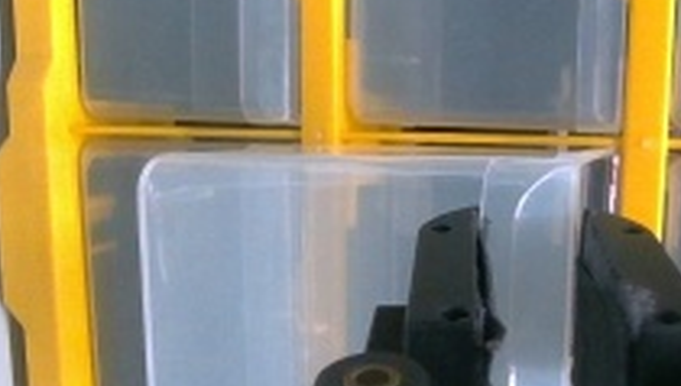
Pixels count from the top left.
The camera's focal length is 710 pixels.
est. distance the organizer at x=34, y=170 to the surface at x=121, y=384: 78 millimeters
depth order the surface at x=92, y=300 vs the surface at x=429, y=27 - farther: the surface at x=92, y=300
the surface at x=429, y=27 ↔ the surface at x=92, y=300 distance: 149 millimeters
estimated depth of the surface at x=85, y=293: 257 millimeters
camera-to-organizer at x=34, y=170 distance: 247 millimeters
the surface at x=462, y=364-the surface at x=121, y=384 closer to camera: the surface at x=462, y=364
